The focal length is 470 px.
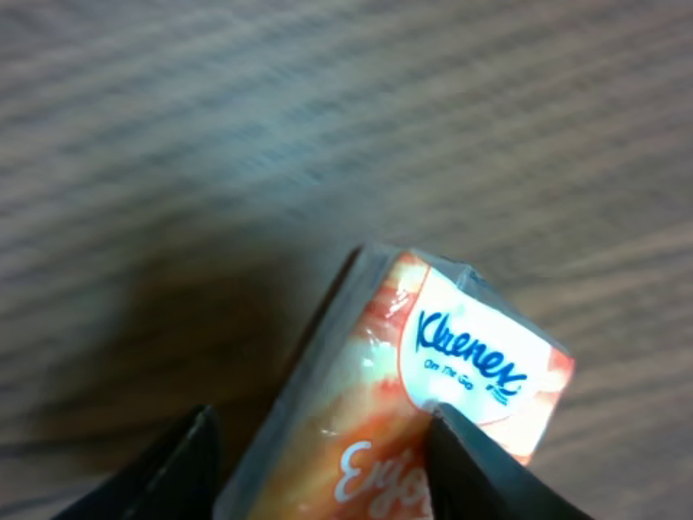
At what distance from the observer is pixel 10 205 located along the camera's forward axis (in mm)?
96

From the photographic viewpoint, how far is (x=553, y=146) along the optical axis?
128mm

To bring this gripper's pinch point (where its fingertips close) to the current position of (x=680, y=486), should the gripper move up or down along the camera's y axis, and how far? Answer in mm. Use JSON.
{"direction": "down", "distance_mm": 30}

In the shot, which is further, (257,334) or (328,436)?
(257,334)

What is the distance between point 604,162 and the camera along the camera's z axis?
132mm

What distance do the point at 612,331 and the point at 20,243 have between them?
15.0 cm

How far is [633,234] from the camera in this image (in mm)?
135

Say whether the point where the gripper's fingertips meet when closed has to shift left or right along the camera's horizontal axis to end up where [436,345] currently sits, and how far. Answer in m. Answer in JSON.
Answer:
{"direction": "right", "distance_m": 0.022}

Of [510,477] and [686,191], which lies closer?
[510,477]

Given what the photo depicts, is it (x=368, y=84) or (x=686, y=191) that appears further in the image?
(x=686, y=191)

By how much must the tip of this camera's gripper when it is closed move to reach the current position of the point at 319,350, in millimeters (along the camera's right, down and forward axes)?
(0, -15, 4)

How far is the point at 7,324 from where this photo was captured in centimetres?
9.6

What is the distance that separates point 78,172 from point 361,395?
0.251ft

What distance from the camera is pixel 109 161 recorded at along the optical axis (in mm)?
101

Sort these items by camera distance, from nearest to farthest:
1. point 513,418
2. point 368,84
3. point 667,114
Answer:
point 513,418
point 368,84
point 667,114

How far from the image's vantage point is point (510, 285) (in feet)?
0.411

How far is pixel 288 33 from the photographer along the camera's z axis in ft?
0.362

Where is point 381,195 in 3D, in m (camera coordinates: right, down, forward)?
(0.009, -0.016, 0.116)

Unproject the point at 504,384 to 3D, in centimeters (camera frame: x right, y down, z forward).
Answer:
(3.0, 2.4, 9.0)

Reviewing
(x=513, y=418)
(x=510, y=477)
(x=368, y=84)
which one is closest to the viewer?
(x=510, y=477)

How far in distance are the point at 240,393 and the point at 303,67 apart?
7.9 centimetres

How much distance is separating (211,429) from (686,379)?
0.438ft

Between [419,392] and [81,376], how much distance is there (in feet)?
0.238

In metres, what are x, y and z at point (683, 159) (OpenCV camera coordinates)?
(0.097, -0.029, 0.139)

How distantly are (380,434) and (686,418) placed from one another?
108 millimetres

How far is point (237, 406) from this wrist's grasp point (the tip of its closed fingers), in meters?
0.024

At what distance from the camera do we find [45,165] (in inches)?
3.83
